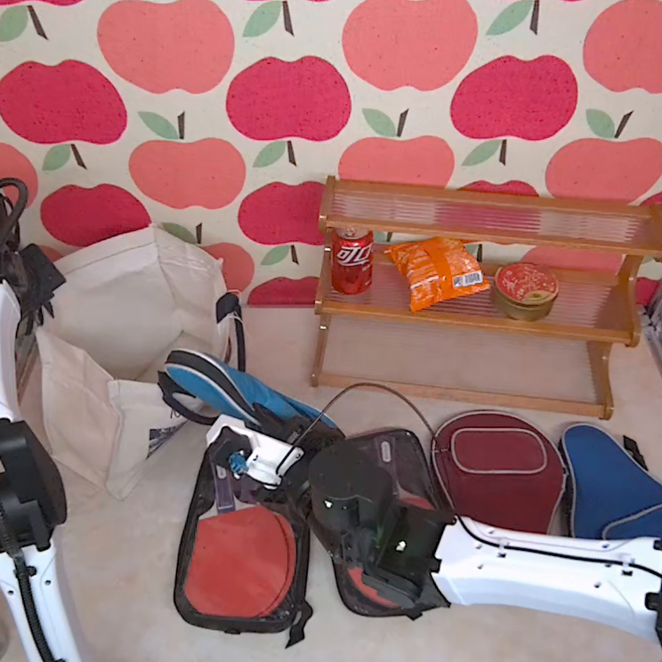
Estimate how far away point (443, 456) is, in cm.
99.5
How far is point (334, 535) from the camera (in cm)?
58.6
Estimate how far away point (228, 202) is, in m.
1.097
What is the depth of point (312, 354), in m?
1.130
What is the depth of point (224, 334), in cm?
90.4
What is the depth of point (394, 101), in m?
0.971
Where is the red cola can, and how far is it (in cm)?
(351, 247), 96.4 cm
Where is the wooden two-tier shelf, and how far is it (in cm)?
(453, 260), 101.4 cm
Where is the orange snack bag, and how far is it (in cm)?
(434, 271), 100.5 cm
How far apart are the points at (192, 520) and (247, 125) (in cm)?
59.8
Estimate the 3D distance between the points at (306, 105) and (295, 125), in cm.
3.6
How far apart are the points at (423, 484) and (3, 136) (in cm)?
82.7
